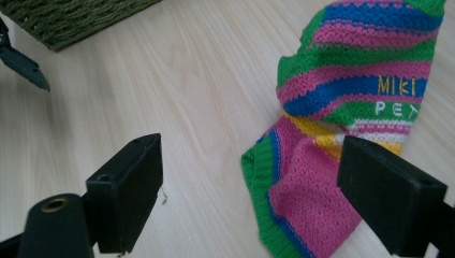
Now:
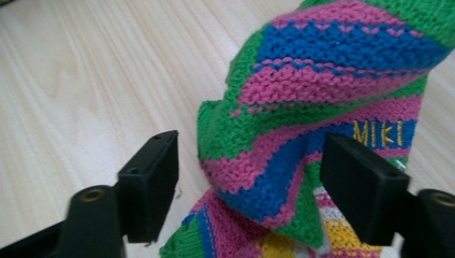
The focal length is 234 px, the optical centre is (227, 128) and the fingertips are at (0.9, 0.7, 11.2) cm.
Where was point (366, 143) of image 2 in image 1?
[388, 91]
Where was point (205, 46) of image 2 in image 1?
[274, 36]
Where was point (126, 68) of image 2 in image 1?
[218, 49]
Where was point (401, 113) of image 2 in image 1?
[414, 72]
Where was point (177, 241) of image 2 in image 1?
[254, 151]
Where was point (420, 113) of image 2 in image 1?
[429, 75]
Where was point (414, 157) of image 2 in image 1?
[424, 107]
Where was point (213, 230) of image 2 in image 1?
[280, 141]
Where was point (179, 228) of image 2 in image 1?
[255, 144]
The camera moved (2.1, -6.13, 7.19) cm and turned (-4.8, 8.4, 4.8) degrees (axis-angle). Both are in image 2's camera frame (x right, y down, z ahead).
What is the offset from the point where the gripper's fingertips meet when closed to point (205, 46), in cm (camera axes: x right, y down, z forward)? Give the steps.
Match in image 1: (274, 36)
Lens distortion: small
Without the rotation = (274, 36) rotated by (4.8, -8.4, -4.8) degrees = (231, 12)
Parallax in y = 12 − 46 = -34 px
Pixels from centre = 12 − 128 = -116 px
Depth = (focal length × move down − pixels from centre × move ahead) / parallax = (234 × (-6.13) − (-116) × 7.19) / (-34) = (-1434.42 − (-834.04)) / (-34) = -600.38 / (-34) = 17.7 cm
Right of the camera = (x − centre x) × depth / focal length = (205 − 227) × 17.7 / 234 = -1.7 cm
Down from the camera = (y − centre y) × depth / focal length = (46 − 128) × 17.7 / 234 = -6.2 cm
Offset = (right, down, depth) − fingertips = (-1.7, -6.2, 17.7) − (0.9, 0.7, 11.2) = (-2.6, -6.9, 6.5) cm
Between the fingers? no
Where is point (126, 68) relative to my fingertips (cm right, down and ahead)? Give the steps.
Match in image 1: (218, 49)
Lens distortion: small
Without the rotation = (218, 49) rotated by (4.8, -8.4, -4.8) degrees = (174, 27)
Parallax in x = 174 − 126 = 48 px
Pixels from centre = 174 − 227 = -53 px
Depth = (focal length × move right − pixels from centre × move ahead) / parallax = (234 × 2.1 − (-53) × 7.19) / 48 = (491.4 − (-381.07)) / 48 = 872.47 / 48 = 18.2 cm
Right of the camera = (x − centre x) × depth / focal length = (126 − 227) × 18.2 / 234 = -7.9 cm
Down from the camera = (y − centre y) × depth / focal length = (68 − 128) × 18.2 / 234 = -4.7 cm
Offset = (right, down, depth) − fingertips = (-7.9, -4.7, 18.2) − (0.9, 0.7, 11.2) = (-8.8, -5.4, 7.0) cm
Between the fingers? no
